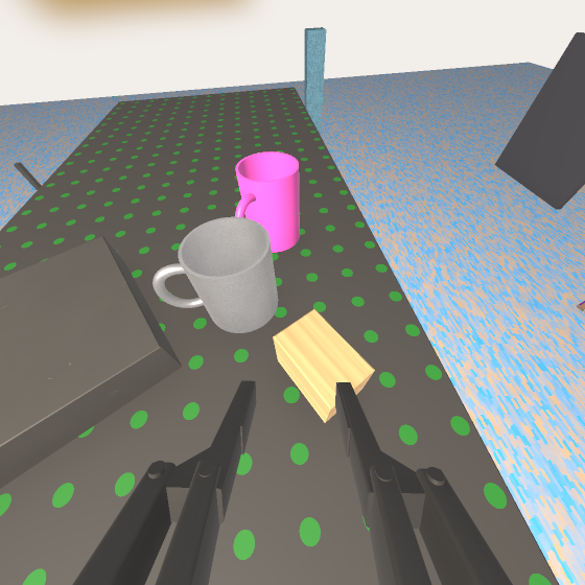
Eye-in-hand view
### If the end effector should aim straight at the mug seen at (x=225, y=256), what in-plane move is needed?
8.2 cm to the left, then 5.4 cm up

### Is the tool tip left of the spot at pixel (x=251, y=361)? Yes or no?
no

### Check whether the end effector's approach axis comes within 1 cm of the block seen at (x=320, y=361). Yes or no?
no

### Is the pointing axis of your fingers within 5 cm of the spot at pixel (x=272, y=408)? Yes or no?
no

